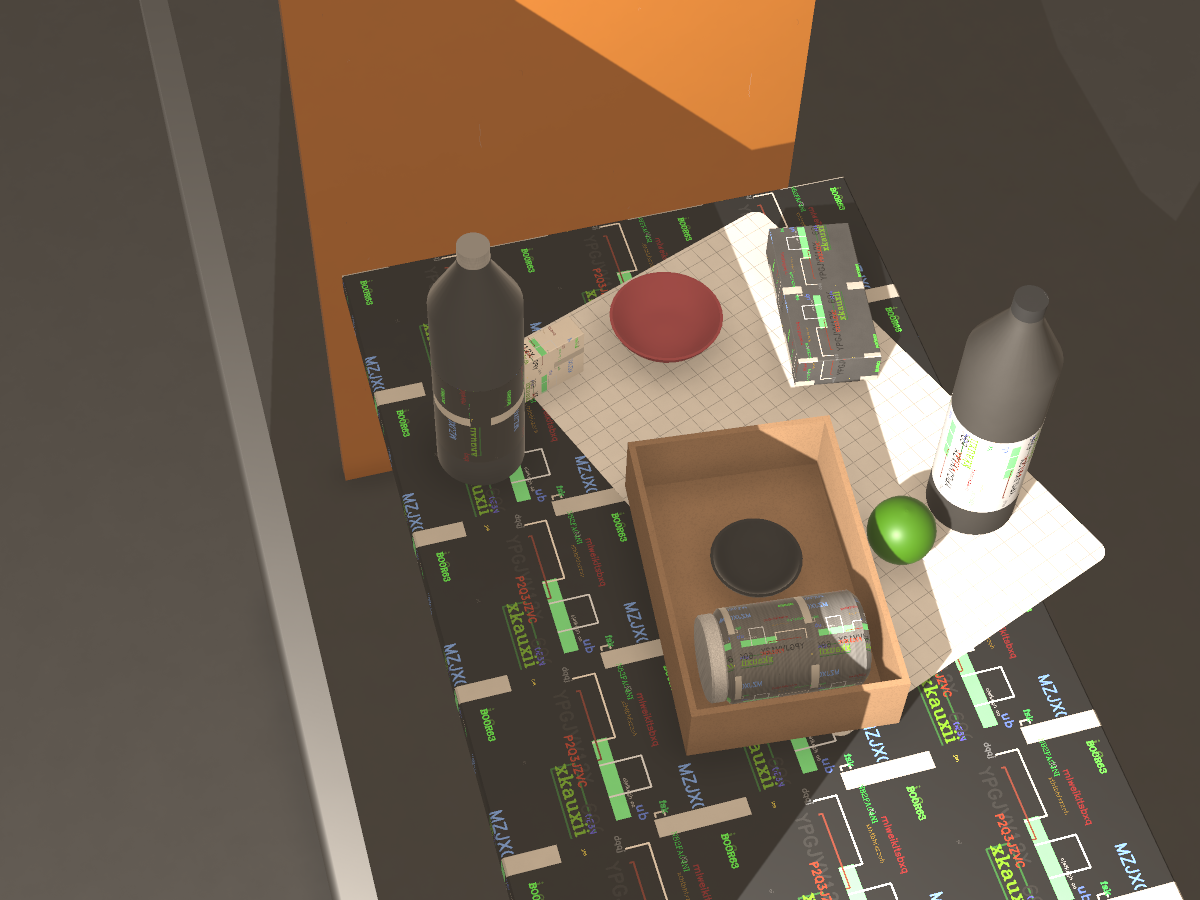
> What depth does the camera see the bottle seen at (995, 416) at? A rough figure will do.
6 ft.
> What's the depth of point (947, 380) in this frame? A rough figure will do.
9 ft.
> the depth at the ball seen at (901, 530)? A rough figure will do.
6 ft.
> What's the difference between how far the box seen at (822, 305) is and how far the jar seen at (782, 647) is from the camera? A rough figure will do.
1 ft.
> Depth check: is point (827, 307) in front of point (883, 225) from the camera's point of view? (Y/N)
Y.
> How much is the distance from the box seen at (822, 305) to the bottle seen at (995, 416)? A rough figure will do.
1 ft.
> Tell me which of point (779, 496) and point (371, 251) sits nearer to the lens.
Point (779, 496).
